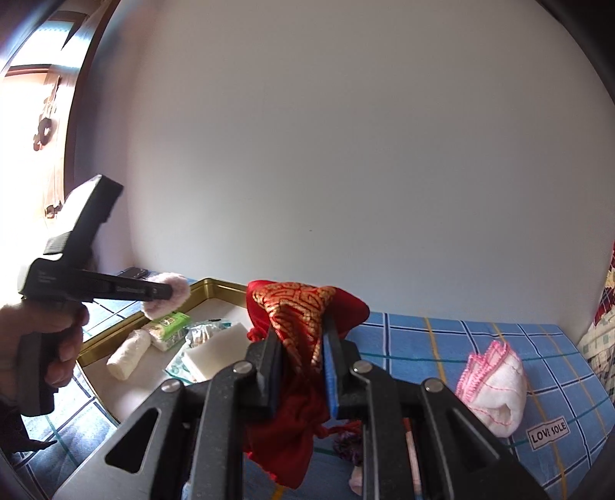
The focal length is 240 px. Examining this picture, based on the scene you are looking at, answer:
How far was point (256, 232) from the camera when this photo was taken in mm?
431

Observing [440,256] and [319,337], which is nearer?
[319,337]

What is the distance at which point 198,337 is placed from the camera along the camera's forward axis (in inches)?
10.65

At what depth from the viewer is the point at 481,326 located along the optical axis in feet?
1.096

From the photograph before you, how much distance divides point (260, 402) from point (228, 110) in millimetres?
477

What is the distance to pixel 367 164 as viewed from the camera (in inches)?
13.43

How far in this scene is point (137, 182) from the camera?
1.593 ft

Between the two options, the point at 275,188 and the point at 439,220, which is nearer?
the point at 439,220

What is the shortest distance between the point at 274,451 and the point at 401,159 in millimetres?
386

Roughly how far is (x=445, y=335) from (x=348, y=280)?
0.654 feet

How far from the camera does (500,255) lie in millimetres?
311

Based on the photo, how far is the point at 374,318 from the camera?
0.386 m

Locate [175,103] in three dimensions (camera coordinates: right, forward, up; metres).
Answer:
(-0.288, 0.393, 0.368)

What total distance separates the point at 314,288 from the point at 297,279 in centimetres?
31.6

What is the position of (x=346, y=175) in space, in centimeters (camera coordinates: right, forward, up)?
(7.4, 35.7, 14.1)

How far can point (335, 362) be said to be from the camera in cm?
8.0

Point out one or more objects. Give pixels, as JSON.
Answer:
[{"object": "brown wooden door", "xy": [50, 135]}]

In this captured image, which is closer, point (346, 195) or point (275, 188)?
point (346, 195)
